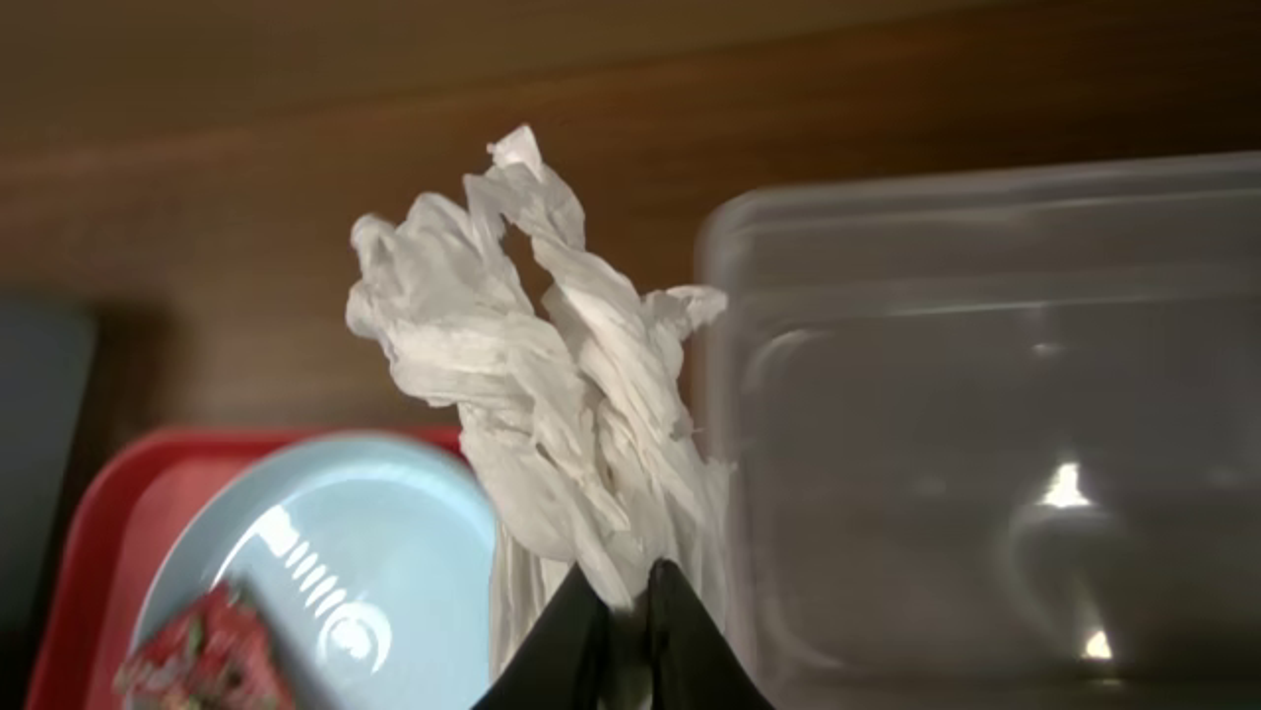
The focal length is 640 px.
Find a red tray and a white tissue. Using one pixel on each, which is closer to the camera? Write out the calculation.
Red tray: pixel (178, 466), depth ≈ 31.6 cm
White tissue: pixel (605, 490), depth ≈ 9.9 cm
Compare the depths: 9.9 < 31.6
Closer to the camera: white tissue
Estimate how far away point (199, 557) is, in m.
0.29
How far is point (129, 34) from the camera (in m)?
0.40
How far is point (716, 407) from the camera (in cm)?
29.2
